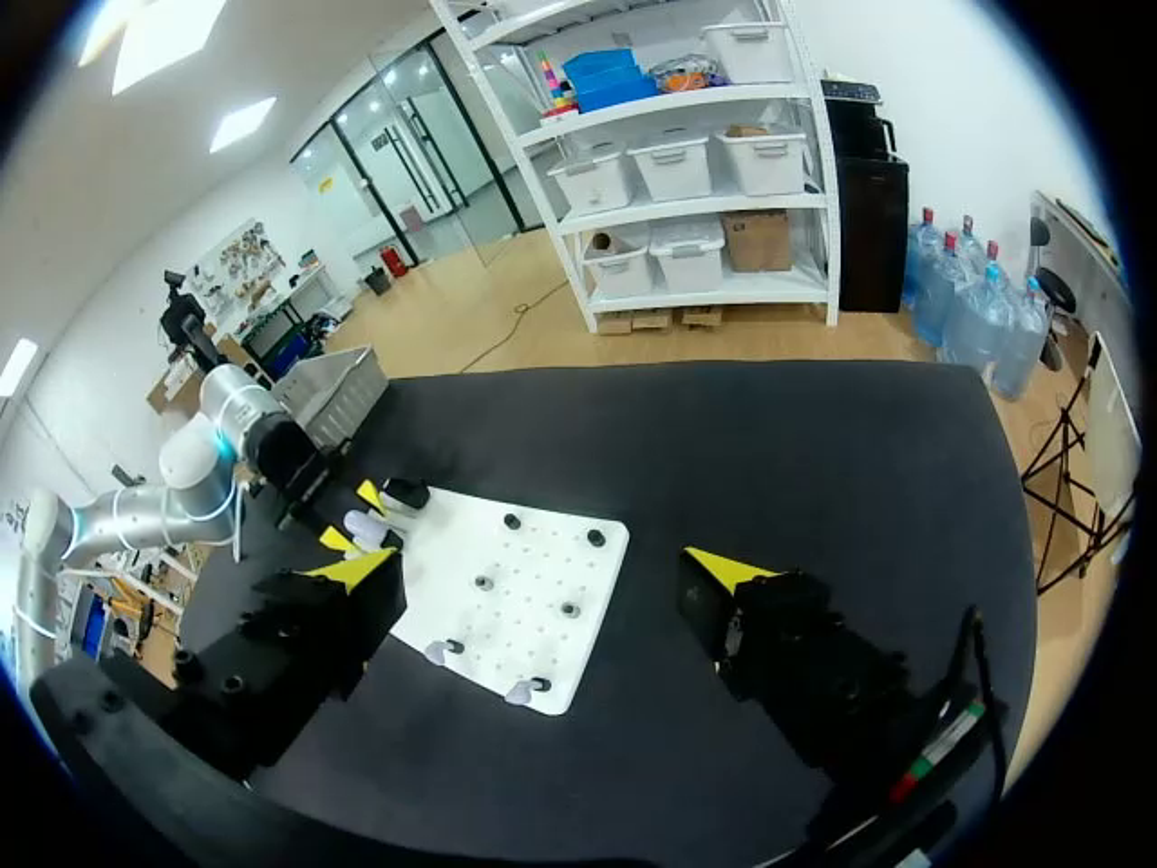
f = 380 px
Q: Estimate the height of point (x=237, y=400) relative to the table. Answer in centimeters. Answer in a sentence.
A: It's 20.0 cm up.
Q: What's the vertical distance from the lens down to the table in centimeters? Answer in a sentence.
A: The camera is at 27.2 cm.
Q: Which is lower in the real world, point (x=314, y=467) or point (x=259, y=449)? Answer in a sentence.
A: It's point (x=314, y=467).
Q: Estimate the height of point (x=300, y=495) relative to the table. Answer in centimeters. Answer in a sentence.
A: Its height is 8.7 cm.
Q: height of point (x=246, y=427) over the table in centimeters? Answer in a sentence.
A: It's 17.8 cm up.
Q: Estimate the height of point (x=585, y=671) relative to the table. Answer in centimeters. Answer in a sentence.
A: It's 0.0 cm up.
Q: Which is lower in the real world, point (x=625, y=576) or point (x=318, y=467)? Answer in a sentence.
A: It's point (x=625, y=576).
